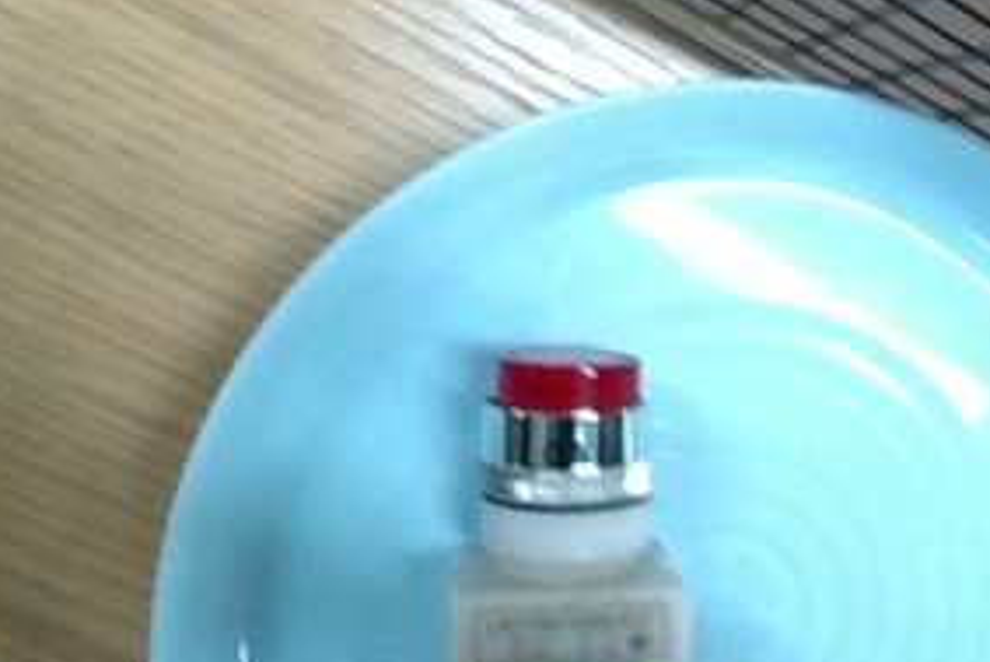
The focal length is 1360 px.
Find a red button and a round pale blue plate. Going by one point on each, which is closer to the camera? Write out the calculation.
Red button: pixel (536, 380), depth ≈ 21.3 cm
Round pale blue plate: pixel (949, 523), depth ≈ 25.1 cm
Depths: 21.3 < 25.1
Answer: red button
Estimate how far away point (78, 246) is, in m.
0.217
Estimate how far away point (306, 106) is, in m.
0.222
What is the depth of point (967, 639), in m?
0.254
